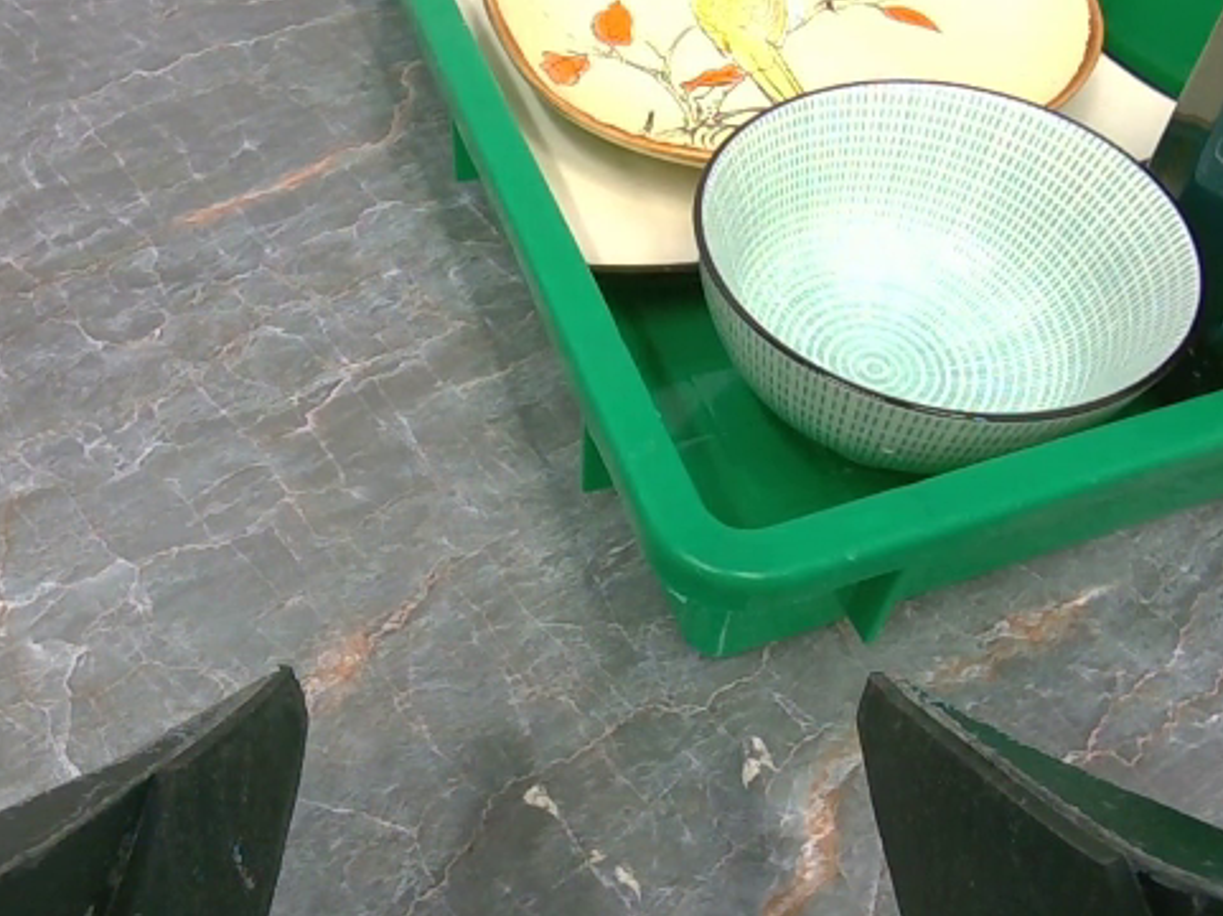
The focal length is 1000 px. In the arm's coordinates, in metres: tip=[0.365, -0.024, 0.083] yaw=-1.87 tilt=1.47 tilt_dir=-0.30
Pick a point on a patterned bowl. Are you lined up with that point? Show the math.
Patterned bowl: pixel (944, 268)
Spot straight below the gripper: (583, 854)
Offset right in the picture: about 0.094 m
Offset up in the picture: about 0.142 m
Picture right, in the arm's axes = (cos(yaw), sin(yaw)) = (cos(-1.87), sin(-1.87)) = (-0.295, -0.956)
Picture up, in the arm's axes = (-sin(yaw), cos(yaw)) = (0.956, -0.295)
Move = offset right * picture right + offset up * picture up = 0.094 * (-0.295, -0.956) + 0.142 * (0.956, -0.295) = (0.108, -0.132) m
New position = tip + move = (0.365, -0.024) + (0.108, -0.132) = (0.473, -0.156) m
Distance to move = sqrt(0.108^2 + (-0.132)^2) = 0.171 m
Lined up (within 0.02 m)? 0.171 >= 0.02, so no
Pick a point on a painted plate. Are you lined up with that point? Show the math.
Painted plate: pixel (779, 26)
Spot straight below the gripper: (583, 854)
Offset right in the picture: about 0.065 m
Offset up in the picture: about 0.266 m
Picture right, in the arm's axes = (cos(yaw), sin(yaw)) = (cos(-1.87), sin(-1.87)) = (-0.295, -0.956)
Picture up, in the arm's axes = (-sin(yaw), cos(yaw)) = (0.956, -0.295)
Move = offset right * picture right + offset up * picture up = 0.065 * (-0.295, -0.956) + 0.266 * (0.956, -0.295) = (0.235, -0.141) m
New position = tip + move = (0.365, -0.024) + (0.235, -0.141) = (0.600, -0.165) m
Distance to move = sqrt(0.235^2 + (-0.141)^2) = 0.274 m
Lined up (within 0.02 m)? 0.274 >= 0.02, so no
